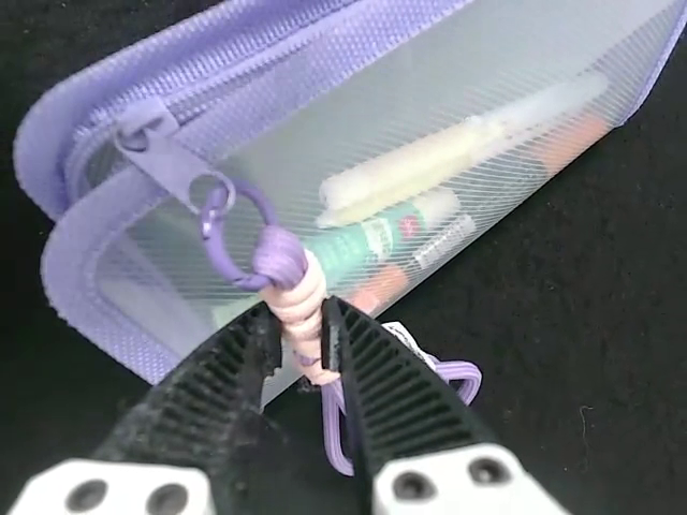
Find the depth of the spot at (628, 482). Roughly is fine.
Estimated at 0.25 meters.
Find the depth of the spot at (363, 456). Roughly is fine.
Estimated at 0.09 meters.
Find the depth of the spot at (501, 418). Roughly is fine.
Estimated at 0.24 meters.
Find the depth of the spot at (311, 429). Roughly is fine.
Estimated at 0.22 meters.
